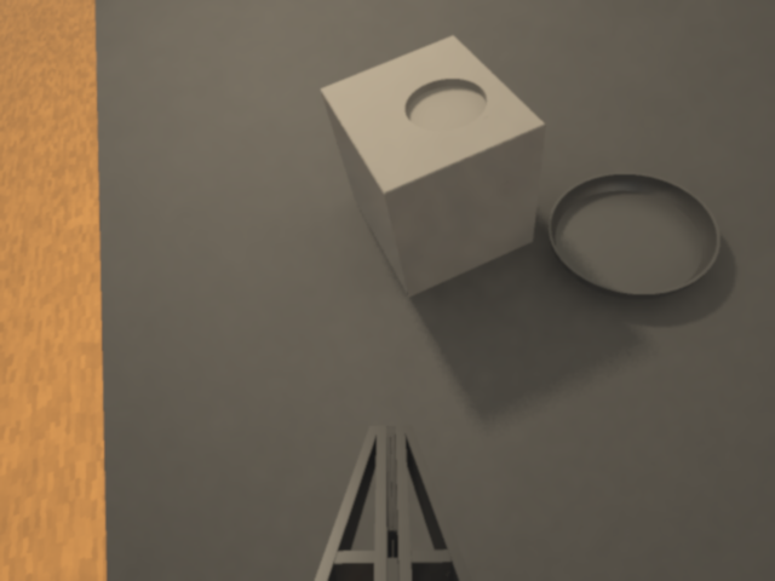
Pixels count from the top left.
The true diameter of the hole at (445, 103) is 38mm.
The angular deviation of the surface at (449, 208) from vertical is 0 degrees.
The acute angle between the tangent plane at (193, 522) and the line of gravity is 90 degrees.
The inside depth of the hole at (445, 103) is 4mm.
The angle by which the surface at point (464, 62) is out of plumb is 90 degrees.
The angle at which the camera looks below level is 55 degrees.
